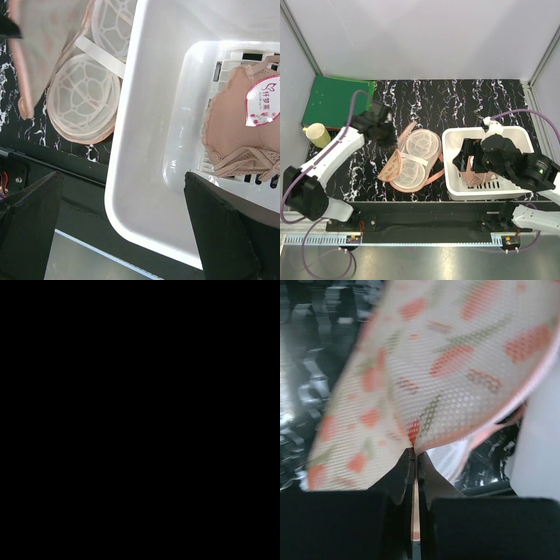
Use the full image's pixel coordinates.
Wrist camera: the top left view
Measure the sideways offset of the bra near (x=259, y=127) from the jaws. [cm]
Roughly 16.7 cm right.
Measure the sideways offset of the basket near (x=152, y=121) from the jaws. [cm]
Roughly 3.8 cm right.
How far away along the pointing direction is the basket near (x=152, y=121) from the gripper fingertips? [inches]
5.4 in.
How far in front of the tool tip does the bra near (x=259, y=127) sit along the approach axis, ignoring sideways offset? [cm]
Close to 12.2 cm.
